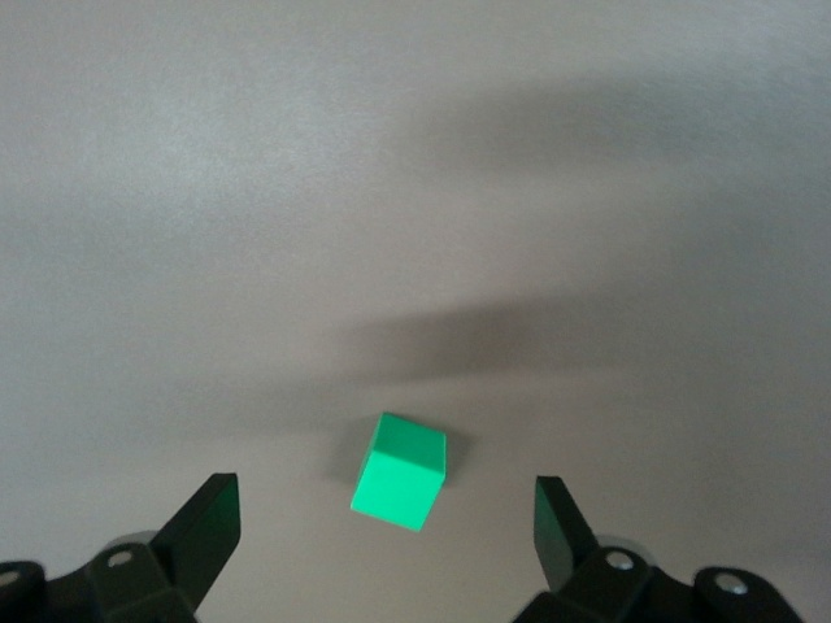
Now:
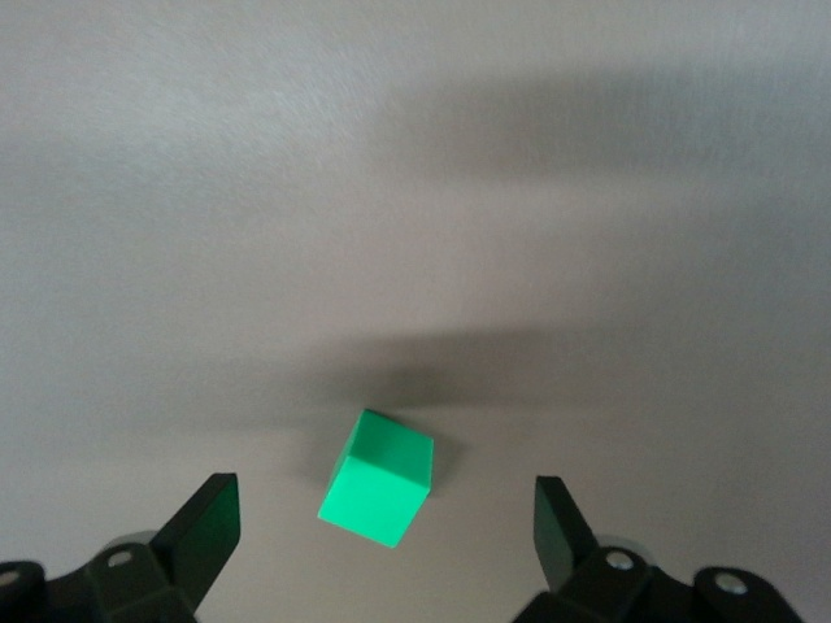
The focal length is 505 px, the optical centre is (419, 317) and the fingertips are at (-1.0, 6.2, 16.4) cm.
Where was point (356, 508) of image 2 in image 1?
[383, 496]
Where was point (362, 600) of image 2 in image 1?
[394, 583]
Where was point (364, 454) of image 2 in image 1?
[386, 449]
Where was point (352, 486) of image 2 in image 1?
[378, 477]
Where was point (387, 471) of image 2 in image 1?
[407, 461]
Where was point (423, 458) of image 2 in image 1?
[438, 450]
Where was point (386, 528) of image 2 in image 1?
[410, 514]
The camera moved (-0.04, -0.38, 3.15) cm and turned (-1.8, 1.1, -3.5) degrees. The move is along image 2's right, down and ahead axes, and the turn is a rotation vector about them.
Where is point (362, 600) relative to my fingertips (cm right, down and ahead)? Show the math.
Match in image 1: (394, 583)
Lens distortion: small
Without the rotation = (394, 583) rotated by (1.8, -1.1, 3.5) degrees = (369, 561)
Parallax in y = 561 - 600 = -39 px
Pixels from centre = 561 - 317 = 244 px
Depth = (focal length * move down - pixels from centre * move ahead) / parallax = (505 * (-0.38) - 244 * 3.15) / (-39) = (-191.9 - 768.6) / (-39) = -960.5 / (-39) = 24.6 cm
Right of the camera = (x - centre x) * depth / focal length = (362 - 419) * 24.6 / 505 = -2.8 cm
Down from the camera = (y - centre y) * depth / focal length = (600 - 317) * 24.6 / 505 = 13.8 cm
From the fingertips = (right, down, depth) - fingertips = (-2.8, 13.8, 24.6) - (-1.0, 6.2, 16.4) = (-1.8, 7.6, 8.2) cm
Between the fingers? no
